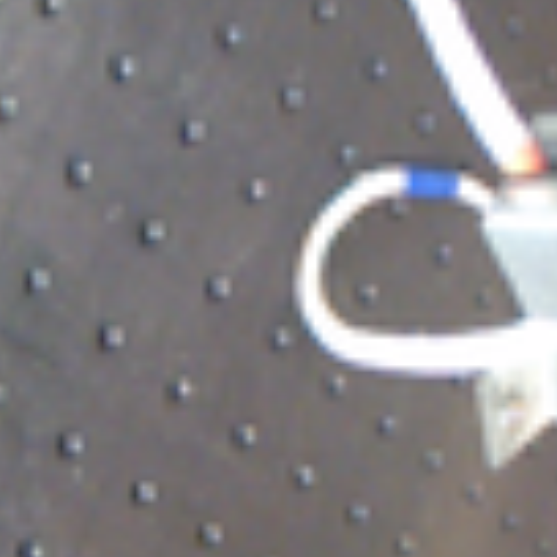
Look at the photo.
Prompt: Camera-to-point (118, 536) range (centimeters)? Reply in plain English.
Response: Somewhere near 24.0 centimeters.

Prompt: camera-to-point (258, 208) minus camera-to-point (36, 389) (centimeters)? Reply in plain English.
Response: Point (258, 208) sits 3.4 centimeters further back.

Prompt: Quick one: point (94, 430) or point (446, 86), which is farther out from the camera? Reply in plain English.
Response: Point (446, 86), I'd say.

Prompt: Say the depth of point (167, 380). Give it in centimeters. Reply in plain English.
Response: Point (167, 380) sits about 24.6 centimeters away.

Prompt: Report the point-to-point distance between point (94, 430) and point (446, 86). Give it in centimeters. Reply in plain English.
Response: Roughly 15.0 centimeters in a straight line.

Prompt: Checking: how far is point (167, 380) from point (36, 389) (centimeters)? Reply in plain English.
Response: Estimated: 3.9 centimeters.

